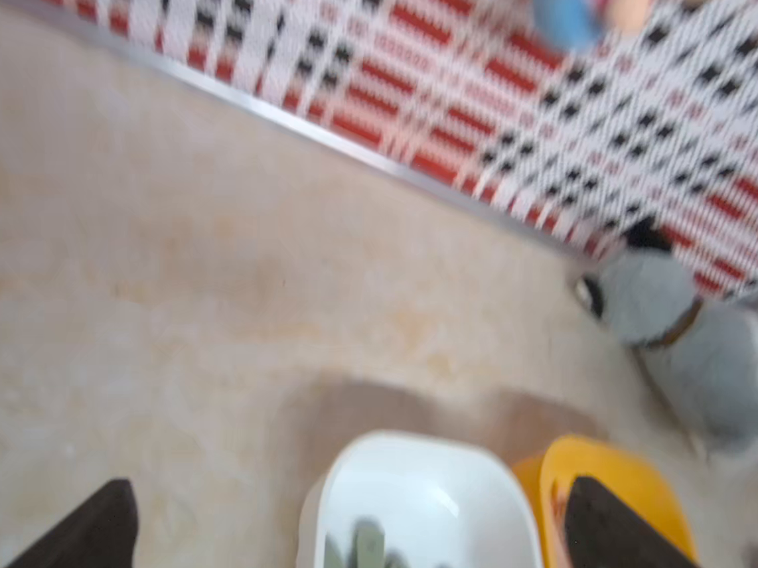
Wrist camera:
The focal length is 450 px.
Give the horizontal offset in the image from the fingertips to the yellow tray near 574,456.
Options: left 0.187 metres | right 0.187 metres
right 0.187 metres
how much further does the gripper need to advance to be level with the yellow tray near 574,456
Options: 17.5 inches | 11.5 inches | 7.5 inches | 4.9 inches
7.5 inches
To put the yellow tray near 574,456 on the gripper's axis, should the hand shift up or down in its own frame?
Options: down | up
down
